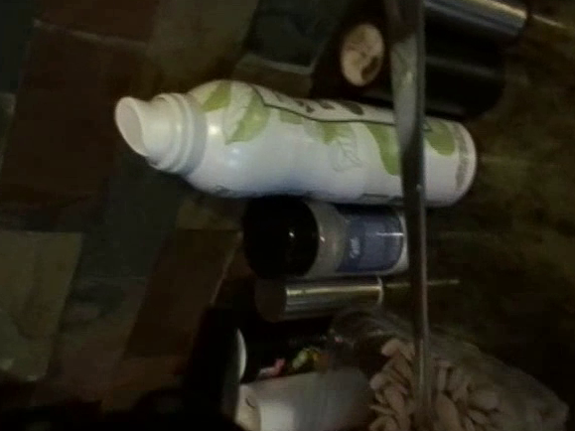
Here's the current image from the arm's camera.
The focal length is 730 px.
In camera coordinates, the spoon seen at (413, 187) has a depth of 0.345 m.
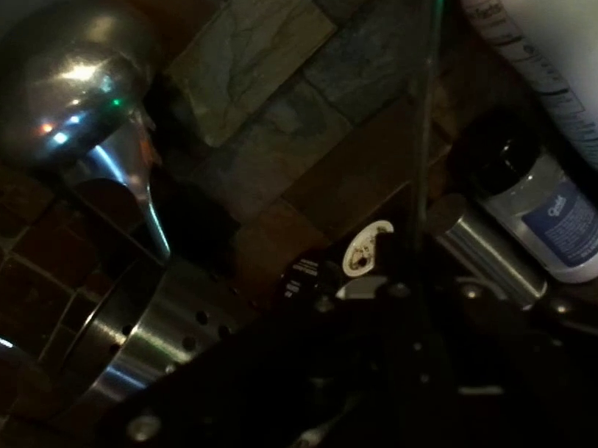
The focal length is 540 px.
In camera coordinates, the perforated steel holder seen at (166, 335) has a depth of 0.274 m.
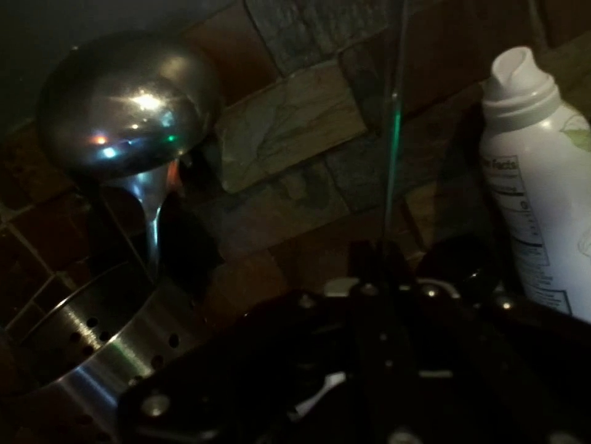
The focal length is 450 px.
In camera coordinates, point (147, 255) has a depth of 0.291 m.
